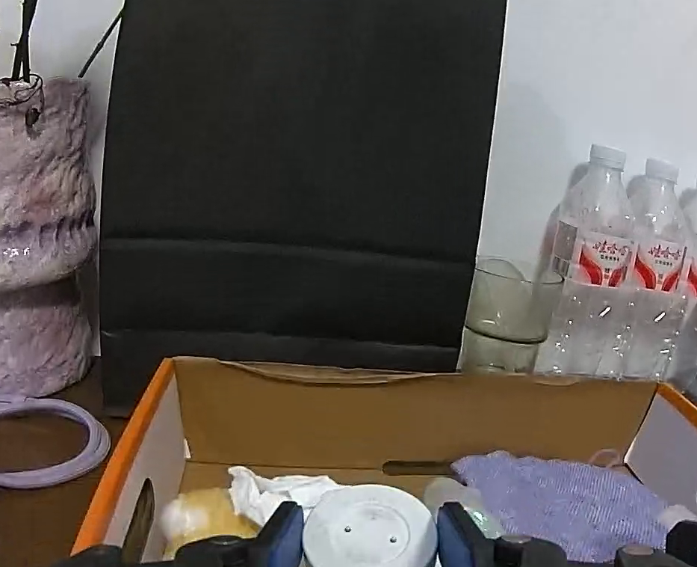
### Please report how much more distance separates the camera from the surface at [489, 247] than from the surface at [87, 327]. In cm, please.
approx. 6.8cm

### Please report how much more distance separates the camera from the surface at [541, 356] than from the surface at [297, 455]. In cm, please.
approx. 14.3cm

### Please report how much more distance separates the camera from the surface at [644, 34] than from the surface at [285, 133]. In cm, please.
approx. 9.6cm

